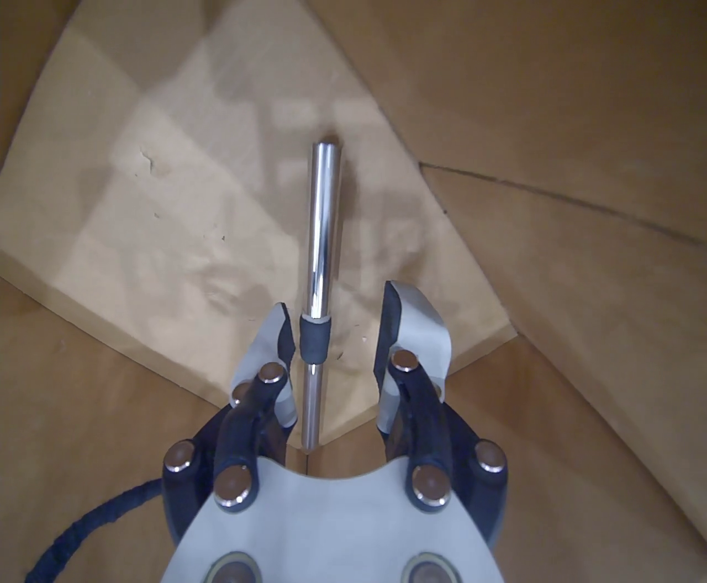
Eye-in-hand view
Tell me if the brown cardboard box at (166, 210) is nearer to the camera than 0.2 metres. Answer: Yes.
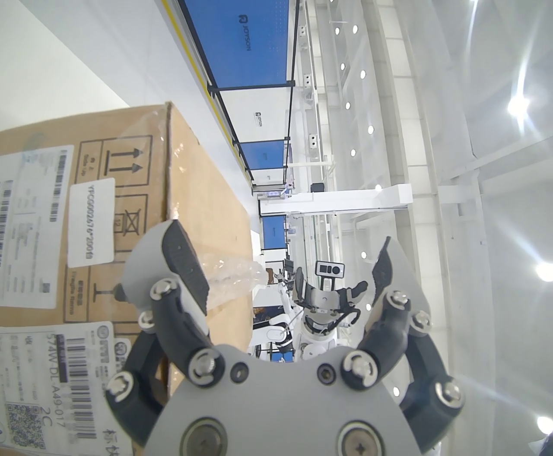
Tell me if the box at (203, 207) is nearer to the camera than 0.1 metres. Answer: No.
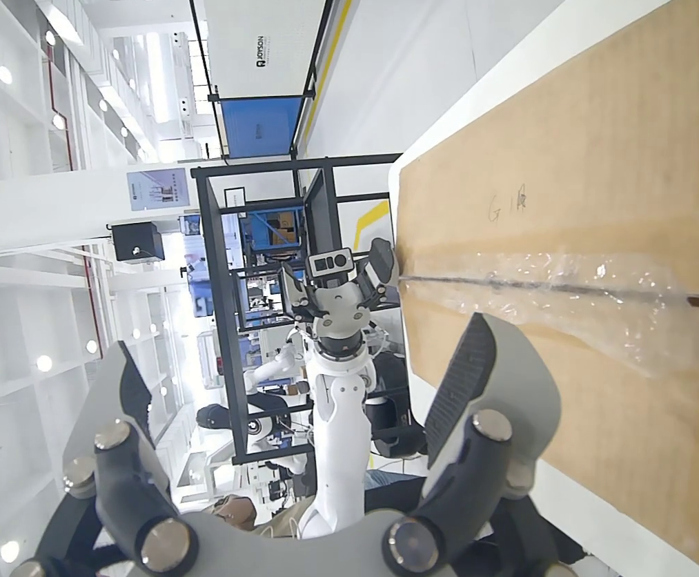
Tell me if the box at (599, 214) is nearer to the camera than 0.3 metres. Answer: Yes.
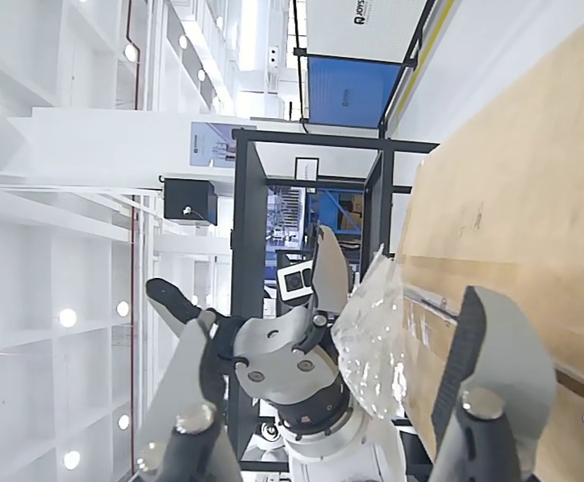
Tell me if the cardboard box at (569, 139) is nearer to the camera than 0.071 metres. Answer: No.
